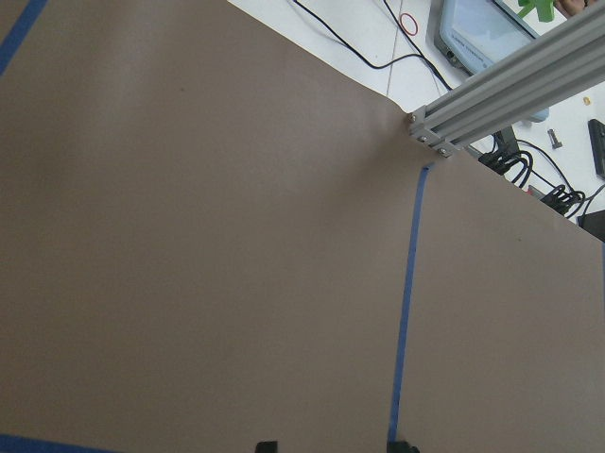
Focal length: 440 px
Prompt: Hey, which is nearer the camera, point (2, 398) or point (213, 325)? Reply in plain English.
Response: Of point (2, 398) and point (213, 325), the camera is closer to point (2, 398).

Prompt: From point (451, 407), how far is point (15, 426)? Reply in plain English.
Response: As the crow flies, point (451, 407) to point (15, 426) is 35.3cm.

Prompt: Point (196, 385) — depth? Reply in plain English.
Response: Point (196, 385) lies at roughly 29.9cm from the camera.

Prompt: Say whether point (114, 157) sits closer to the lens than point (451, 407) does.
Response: Yes

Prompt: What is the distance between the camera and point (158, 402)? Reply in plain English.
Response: From where the picture was taken, point (158, 402) is about 28.4cm away.

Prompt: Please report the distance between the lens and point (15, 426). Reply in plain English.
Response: From the viewpoint of this photo, point (15, 426) is 24.3cm away.

